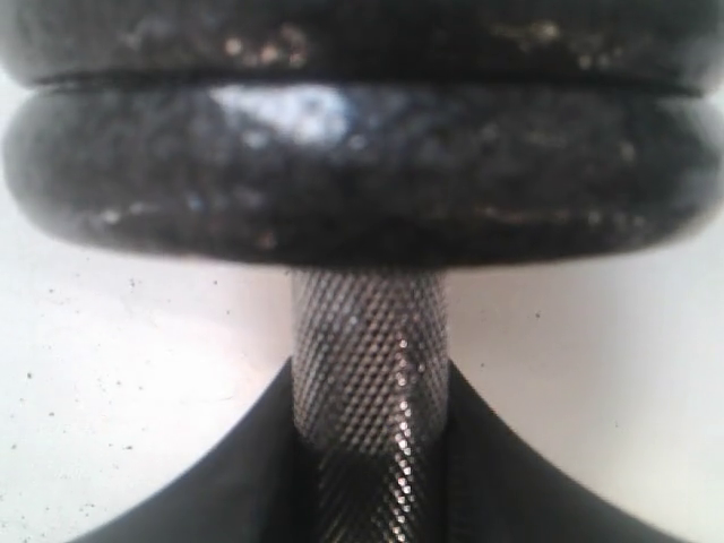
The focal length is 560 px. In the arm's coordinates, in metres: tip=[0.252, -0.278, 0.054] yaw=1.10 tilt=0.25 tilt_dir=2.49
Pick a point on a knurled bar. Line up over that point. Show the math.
Knurled bar: at (369, 339)
Spot straight below the gripper: (367, 394)
Error right in the image ≈ -0.002 m
Error up in the image ≈ 0.024 m
Image right, in the arm's axes = (cos(yaw), sin(yaw)) = (cos(1.10), sin(1.10)) = (0.454, 0.891)
Image up, in the arm's axes = (-sin(yaw), cos(yaw)) = (-0.891, 0.454)
Move = error right * image right + error up * image up = -0.002 * (0.454, 0.891) + 0.024 * (-0.891, 0.454) = (-0.022, 0.009) m
New position = tip + move = (0.252, -0.278) + (-0.022, 0.009) = (0.230, -0.269) m
Length of the move = sqrt((-0.022)^2 + 0.009^2) = 0.024 m
Already lined up (within 0.02 m)? 0.024 >= 0.02, so no
